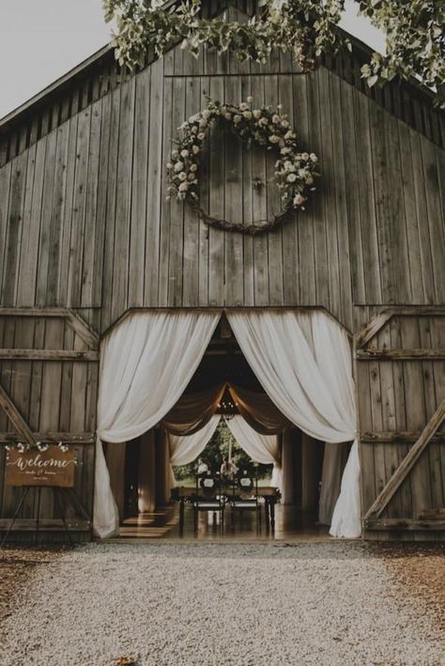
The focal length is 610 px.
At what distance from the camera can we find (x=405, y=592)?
179 inches

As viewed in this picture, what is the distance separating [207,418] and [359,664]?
27.6 ft

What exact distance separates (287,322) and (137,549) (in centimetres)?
297

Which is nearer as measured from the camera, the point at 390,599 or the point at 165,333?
the point at 390,599

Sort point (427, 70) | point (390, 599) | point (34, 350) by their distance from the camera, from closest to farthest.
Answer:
point (390, 599) → point (427, 70) → point (34, 350)

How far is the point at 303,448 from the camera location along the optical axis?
11914 mm

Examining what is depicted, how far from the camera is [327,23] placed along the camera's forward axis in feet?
18.8

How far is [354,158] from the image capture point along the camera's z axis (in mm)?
7402

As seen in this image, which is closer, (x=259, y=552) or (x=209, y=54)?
(x=259, y=552)

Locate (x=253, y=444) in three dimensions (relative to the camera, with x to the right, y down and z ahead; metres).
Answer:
(0.75, 2.74, 14.98)

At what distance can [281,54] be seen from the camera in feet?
25.1

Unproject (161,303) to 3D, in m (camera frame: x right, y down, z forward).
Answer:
(-0.71, -0.34, 7.06)

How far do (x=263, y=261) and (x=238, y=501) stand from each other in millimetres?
3835

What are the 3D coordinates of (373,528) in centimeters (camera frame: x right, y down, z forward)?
(161, 209, 654)

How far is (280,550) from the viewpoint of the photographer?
20.3ft

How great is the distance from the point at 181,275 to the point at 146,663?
15.2ft

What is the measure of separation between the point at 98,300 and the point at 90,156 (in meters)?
1.81

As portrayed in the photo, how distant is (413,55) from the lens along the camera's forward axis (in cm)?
535

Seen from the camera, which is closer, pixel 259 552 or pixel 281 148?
pixel 259 552

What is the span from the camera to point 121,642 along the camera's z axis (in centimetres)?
346

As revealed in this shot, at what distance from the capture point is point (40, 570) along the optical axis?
17.1ft

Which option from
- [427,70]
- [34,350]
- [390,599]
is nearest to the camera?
[390,599]

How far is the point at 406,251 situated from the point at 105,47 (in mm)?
4388
